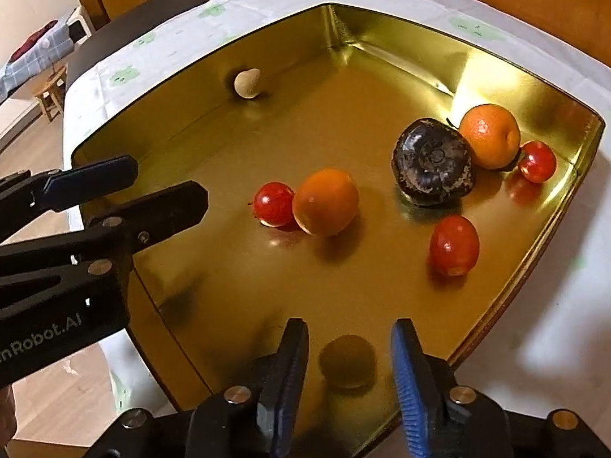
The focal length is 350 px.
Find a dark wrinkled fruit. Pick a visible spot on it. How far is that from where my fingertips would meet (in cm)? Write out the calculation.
Where the fingertips would meet: pixel (352, 331), depth ≈ 12.9 cm
Dark wrinkled fruit: pixel (430, 161), depth ≈ 18.9 cm
Ahead = object depth - fingertip depth = 18.9 - 12.9 = 6.0 cm
Right of the fingertips ≈ 4.4 cm
Down from the fingertips ≈ -7.8 cm
Distance = √(ahead² + right² + down²) = √(6.0² + 4.4² + (-7.8)²) = 10.8 cm
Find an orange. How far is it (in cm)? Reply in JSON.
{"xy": [490, 128], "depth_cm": 18.8}
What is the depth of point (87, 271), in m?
0.071
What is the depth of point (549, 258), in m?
0.187
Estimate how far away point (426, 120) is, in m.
0.191
